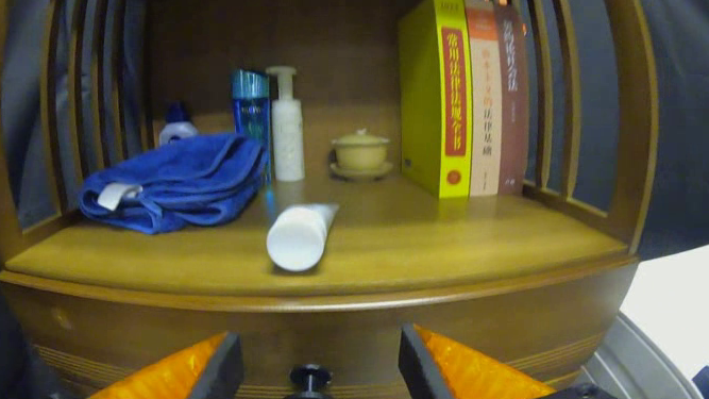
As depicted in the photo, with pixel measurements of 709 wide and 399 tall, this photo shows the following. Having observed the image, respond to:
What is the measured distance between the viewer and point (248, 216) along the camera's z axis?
361 mm

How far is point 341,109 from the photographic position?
561mm

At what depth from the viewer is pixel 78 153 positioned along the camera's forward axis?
1.081ft

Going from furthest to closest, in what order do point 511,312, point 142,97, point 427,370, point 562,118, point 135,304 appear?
point 142,97 → point 562,118 → point 511,312 → point 135,304 → point 427,370

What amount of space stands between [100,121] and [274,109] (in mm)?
263

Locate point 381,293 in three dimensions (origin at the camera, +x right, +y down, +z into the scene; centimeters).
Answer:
(1.9, 7.1, 22.5)

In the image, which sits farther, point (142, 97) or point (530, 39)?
point (142, 97)

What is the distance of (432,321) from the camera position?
222 millimetres

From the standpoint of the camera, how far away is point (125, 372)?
219 mm

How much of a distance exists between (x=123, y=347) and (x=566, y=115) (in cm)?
50.4

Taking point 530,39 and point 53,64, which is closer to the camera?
point 53,64

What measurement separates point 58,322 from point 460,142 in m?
0.488

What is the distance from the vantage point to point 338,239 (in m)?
0.297

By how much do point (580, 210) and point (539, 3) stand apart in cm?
30.1

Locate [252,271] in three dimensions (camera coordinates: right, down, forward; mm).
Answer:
(-72, 60, 237)

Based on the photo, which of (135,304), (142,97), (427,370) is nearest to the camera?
(427,370)

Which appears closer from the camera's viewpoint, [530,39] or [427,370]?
[427,370]

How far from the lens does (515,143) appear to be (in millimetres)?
419

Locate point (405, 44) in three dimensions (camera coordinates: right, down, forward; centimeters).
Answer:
(8.6, -28.2, 50.0)

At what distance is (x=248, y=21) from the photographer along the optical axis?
500 mm

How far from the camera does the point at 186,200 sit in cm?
29.9

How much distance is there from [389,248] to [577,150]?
25.2 cm

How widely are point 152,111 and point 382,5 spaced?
45.6 centimetres
